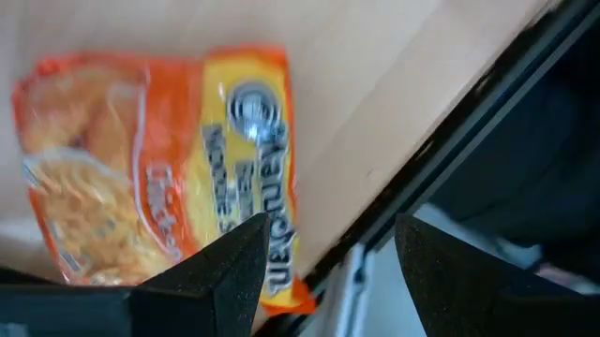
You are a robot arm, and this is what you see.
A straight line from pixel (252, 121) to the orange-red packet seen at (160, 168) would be 0.04 m long.
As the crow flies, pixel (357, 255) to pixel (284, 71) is 0.12 m.
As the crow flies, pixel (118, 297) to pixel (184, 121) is 0.08 m.
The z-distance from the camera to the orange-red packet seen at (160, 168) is 0.11 m.
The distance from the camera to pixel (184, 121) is 0.11 m.
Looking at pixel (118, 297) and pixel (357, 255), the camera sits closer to pixel (118, 297).
